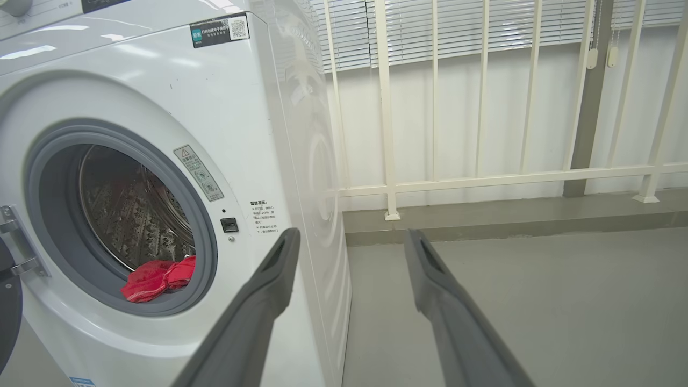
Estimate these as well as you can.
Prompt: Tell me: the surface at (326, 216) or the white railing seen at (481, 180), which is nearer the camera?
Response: the surface at (326, 216)

